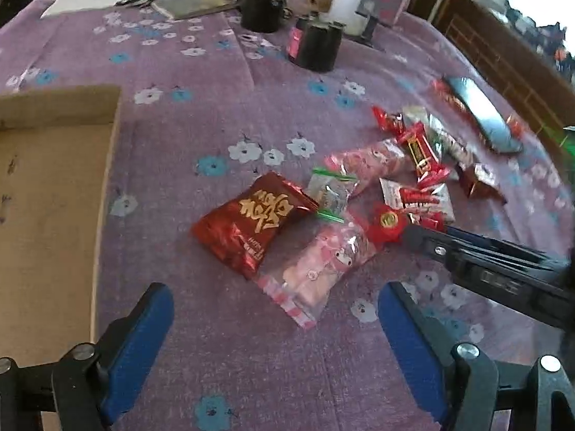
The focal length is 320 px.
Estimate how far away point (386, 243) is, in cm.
22.7
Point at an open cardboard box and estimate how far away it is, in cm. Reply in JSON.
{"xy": [6, 224], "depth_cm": 16.3}
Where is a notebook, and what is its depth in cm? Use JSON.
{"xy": [192, 3], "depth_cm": 40.3}
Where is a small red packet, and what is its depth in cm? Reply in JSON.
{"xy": [386, 226], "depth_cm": 22.2}
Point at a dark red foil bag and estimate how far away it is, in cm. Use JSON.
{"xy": [252, 224], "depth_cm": 19.7}
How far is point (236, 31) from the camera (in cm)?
38.2
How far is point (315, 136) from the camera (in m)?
0.28
